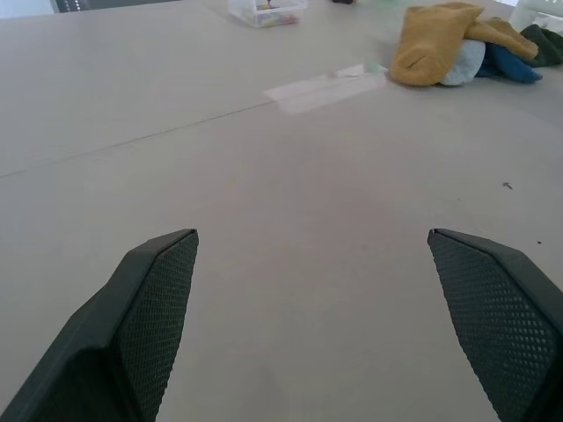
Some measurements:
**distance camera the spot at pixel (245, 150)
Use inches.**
11.5 inches

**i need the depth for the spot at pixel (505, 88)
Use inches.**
16.5 inches

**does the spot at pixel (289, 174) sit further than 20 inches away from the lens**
Nope

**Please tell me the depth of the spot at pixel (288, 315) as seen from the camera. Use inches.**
7.0 inches

